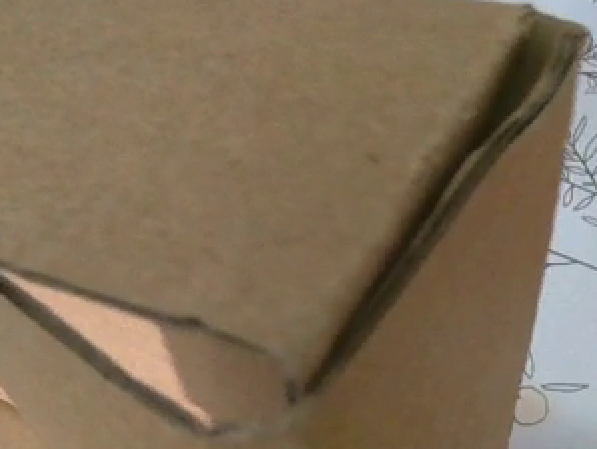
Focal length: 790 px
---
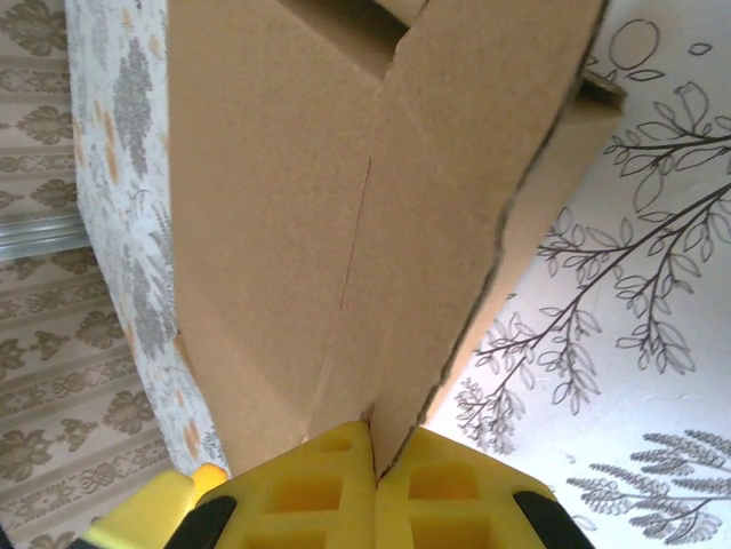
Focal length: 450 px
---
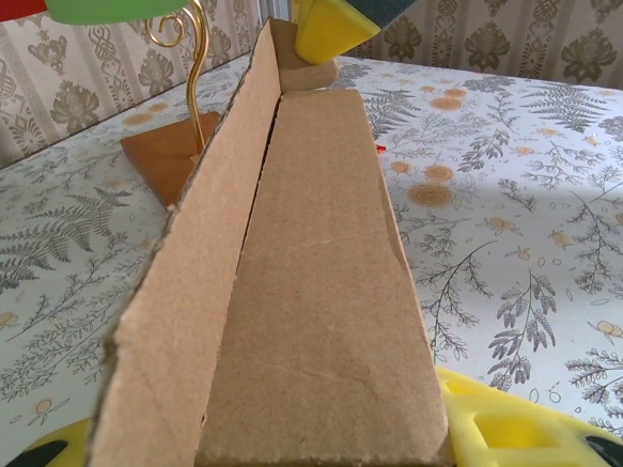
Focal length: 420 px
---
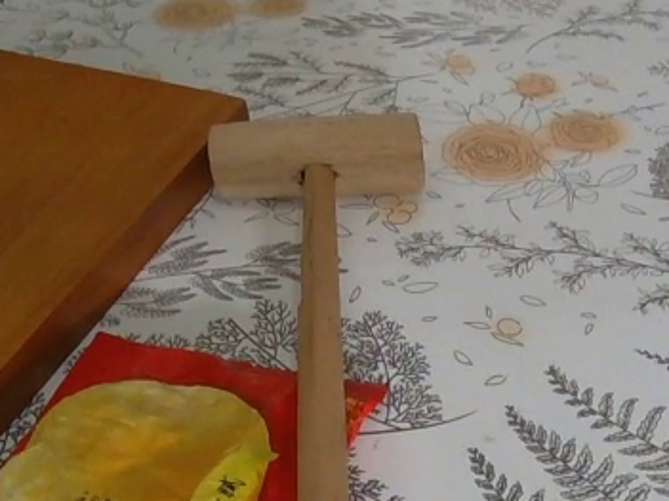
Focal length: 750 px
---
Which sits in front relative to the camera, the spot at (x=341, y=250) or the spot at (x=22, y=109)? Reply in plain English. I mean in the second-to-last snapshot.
The closer one is the spot at (x=341, y=250).
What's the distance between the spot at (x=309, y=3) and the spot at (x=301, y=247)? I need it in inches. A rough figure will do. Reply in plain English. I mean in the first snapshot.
Best guess: 1 in.
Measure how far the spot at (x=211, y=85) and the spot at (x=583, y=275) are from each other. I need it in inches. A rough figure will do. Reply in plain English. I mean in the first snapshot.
About 6 in, straight-line.
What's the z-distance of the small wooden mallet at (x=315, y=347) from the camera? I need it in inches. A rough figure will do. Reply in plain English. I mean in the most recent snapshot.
8 in from the camera.
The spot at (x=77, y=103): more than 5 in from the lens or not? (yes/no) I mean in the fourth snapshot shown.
yes
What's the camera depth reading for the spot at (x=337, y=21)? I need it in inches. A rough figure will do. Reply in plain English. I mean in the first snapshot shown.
It's 3 in away.
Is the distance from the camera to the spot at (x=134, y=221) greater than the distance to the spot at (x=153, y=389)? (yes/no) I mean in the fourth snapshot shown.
yes
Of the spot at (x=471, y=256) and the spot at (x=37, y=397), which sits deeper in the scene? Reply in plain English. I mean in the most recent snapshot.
The spot at (x=471, y=256).
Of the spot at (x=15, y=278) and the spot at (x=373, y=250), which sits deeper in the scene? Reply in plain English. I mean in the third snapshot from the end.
The spot at (x=15, y=278) is further away.
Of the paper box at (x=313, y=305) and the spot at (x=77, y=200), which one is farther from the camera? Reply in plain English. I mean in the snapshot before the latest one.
the spot at (x=77, y=200)
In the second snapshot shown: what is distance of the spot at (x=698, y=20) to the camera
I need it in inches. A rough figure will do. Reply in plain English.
That's 3 in.
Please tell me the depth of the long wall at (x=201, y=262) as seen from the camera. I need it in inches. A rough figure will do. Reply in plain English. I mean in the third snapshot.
Looks like 3 in.
